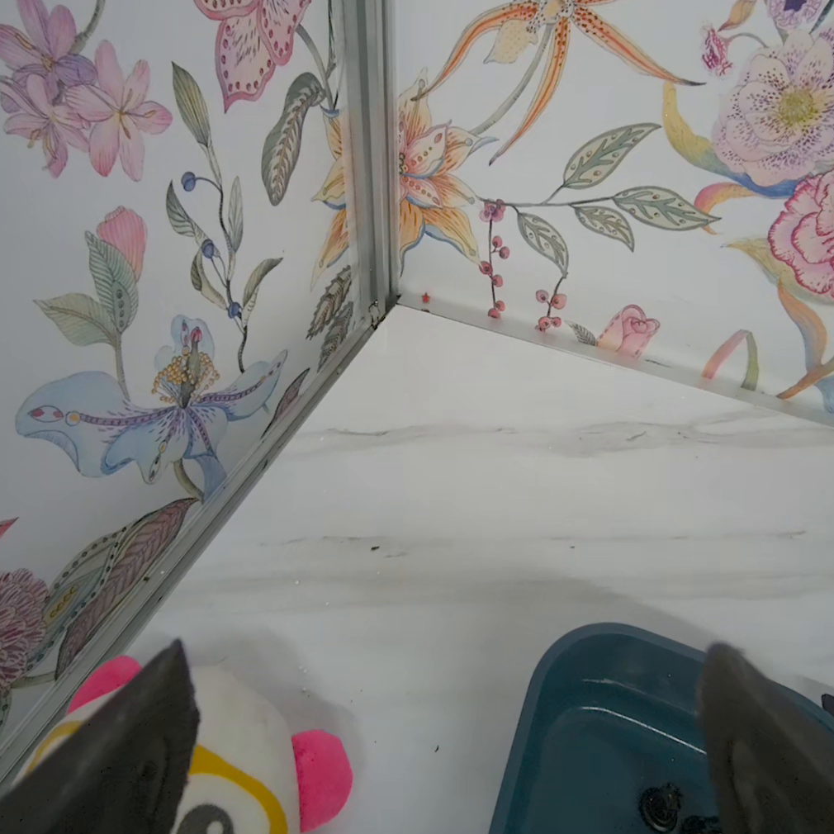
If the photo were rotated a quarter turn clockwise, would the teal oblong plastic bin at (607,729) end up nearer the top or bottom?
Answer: bottom
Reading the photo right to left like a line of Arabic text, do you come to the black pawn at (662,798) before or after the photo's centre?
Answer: before
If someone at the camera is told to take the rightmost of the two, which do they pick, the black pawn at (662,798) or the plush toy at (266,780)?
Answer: the black pawn
